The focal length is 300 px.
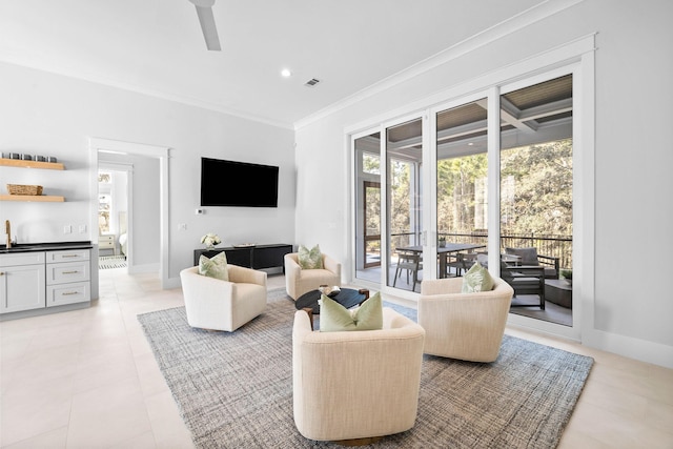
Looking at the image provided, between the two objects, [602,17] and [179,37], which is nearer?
[602,17]

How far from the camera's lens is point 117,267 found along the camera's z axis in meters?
7.10

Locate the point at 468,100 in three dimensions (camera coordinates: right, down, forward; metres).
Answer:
(1.63, -1.54, 3.73)

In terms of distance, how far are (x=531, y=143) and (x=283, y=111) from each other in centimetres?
433

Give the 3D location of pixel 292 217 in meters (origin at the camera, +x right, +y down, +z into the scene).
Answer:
(-0.98, -0.17, 6.77)

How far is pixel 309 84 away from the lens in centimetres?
472

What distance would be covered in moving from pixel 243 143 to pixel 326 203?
6.72ft

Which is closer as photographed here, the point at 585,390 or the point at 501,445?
the point at 501,445

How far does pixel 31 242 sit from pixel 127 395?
11.5ft

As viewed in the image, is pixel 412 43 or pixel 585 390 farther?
pixel 412 43

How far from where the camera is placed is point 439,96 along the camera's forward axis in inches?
156

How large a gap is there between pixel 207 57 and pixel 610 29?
4.33m

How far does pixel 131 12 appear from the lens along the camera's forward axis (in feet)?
9.96

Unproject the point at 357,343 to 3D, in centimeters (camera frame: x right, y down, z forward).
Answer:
(10, 60, 153)

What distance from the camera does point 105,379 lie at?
7.66ft

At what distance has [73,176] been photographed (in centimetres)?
439

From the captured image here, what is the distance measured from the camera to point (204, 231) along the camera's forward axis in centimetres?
560

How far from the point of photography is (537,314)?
10.7ft

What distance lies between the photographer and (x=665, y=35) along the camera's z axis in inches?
96.4

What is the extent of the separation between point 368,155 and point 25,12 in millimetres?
4394

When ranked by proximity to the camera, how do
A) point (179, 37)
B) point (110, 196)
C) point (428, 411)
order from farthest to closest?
1. point (110, 196)
2. point (179, 37)
3. point (428, 411)

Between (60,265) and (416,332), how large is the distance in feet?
15.2

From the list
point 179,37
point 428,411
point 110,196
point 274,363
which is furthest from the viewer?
point 110,196
